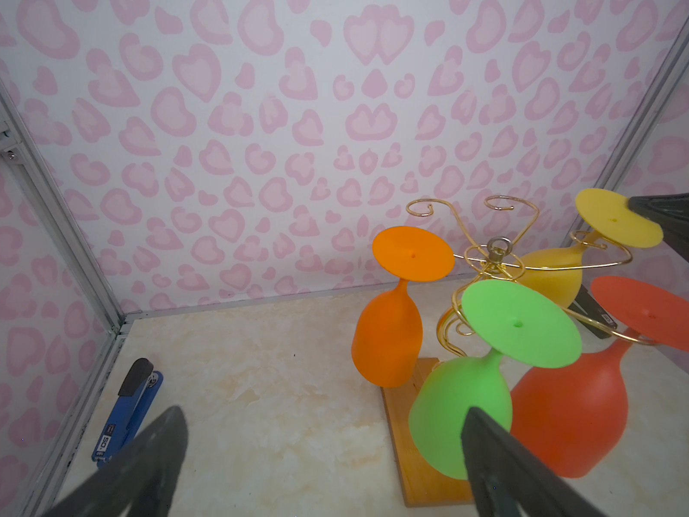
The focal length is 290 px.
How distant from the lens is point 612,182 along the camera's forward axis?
749 mm

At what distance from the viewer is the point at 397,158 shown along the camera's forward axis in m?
0.618

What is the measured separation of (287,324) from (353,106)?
1.453ft

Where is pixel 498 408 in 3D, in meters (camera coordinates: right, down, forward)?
(0.125, 0.115, 0.249)

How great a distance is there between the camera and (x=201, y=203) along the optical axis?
0.563 meters

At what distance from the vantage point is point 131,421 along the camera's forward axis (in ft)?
1.474

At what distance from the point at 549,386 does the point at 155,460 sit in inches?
12.81

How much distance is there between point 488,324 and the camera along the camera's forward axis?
21.2 centimetres

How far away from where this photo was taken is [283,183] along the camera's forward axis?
586 mm

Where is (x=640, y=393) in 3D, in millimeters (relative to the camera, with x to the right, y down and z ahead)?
(541, 233, 580)

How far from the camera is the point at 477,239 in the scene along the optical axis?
792 millimetres

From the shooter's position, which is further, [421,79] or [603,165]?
[603,165]

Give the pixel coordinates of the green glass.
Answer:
[456, 411]

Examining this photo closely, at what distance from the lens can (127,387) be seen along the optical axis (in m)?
0.451

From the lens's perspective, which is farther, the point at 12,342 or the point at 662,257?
the point at 662,257

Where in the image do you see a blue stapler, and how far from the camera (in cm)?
(128,411), 43.8 cm

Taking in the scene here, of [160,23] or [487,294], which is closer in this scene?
[487,294]

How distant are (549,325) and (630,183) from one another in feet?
2.488

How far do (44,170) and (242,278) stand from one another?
1.305 ft
